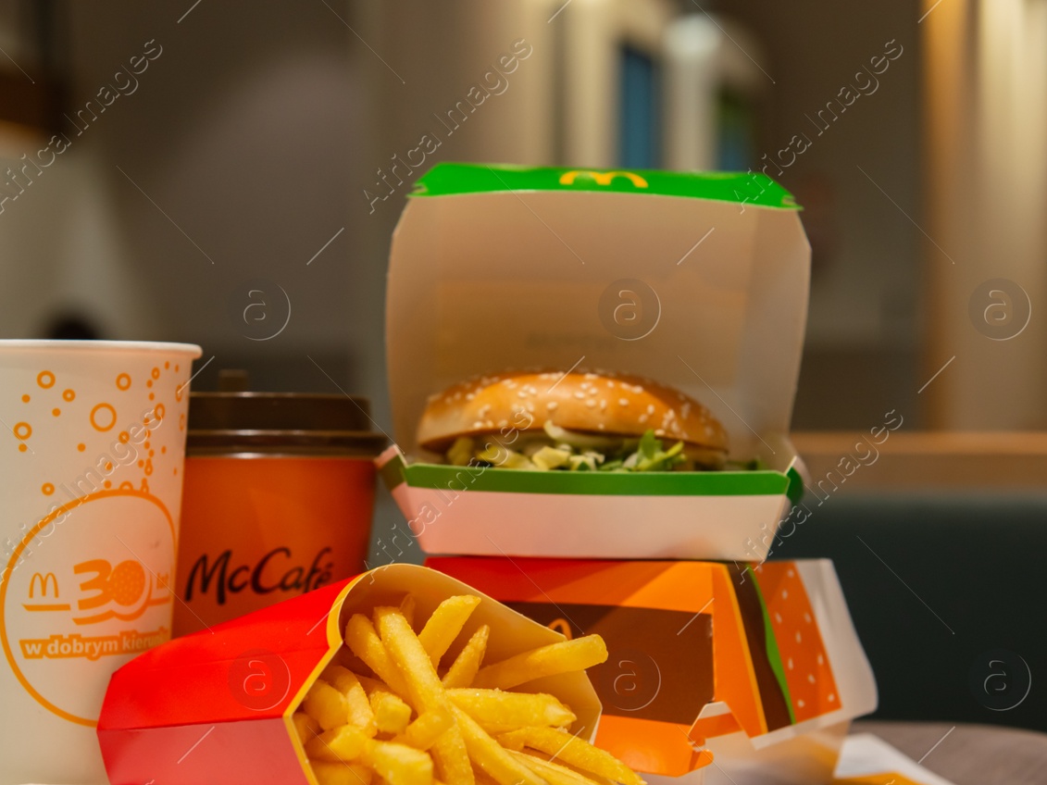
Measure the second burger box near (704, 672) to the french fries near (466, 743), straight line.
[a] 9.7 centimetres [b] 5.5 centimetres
a
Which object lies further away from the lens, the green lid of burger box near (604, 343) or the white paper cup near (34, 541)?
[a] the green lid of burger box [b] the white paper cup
a
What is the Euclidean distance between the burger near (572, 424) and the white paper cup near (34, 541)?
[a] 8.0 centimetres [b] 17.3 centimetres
b
